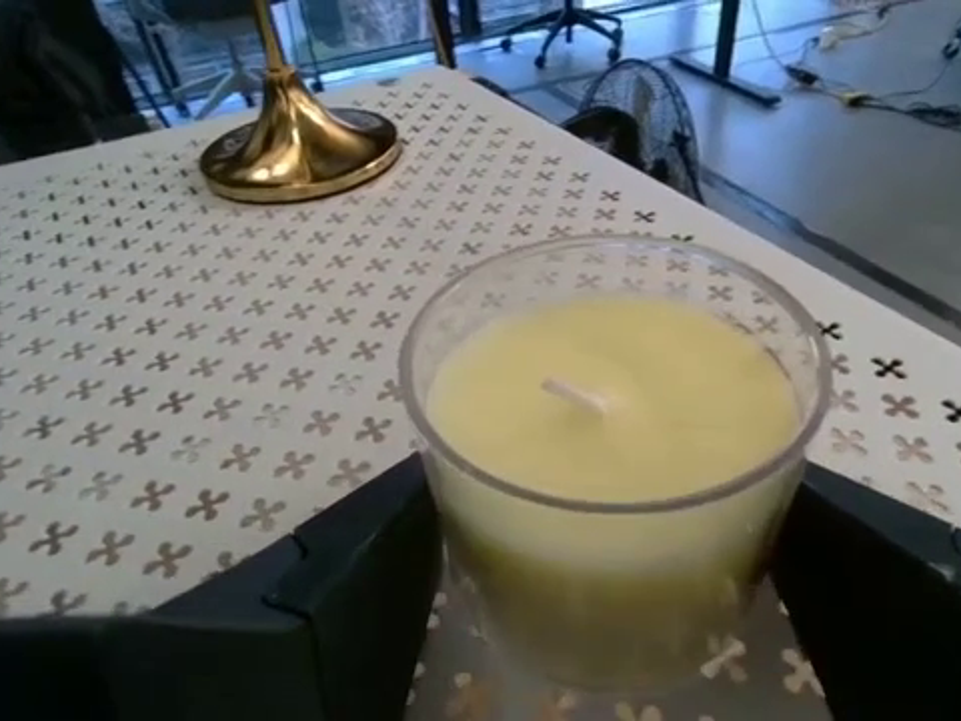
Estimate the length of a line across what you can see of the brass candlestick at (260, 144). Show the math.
Physical span ≈ 4.5 cm
Edge pixels: (214, 192), (311, 94)
Span in the image = √((311 - 214)² + (192 - 94)²) = 138 px
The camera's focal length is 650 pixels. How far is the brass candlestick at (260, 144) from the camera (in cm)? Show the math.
Distance from the camera = focal length × physical span / span in the image = 650 × 4.5 / 138 = 21.2 cm
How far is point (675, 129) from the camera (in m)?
1.835
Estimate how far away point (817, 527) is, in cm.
8.5
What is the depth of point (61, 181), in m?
0.219
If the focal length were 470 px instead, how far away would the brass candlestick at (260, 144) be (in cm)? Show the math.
Distance from the camera = focal length × physical span / span in the image = 470 × 4.5 / 138 = 15.3 cm
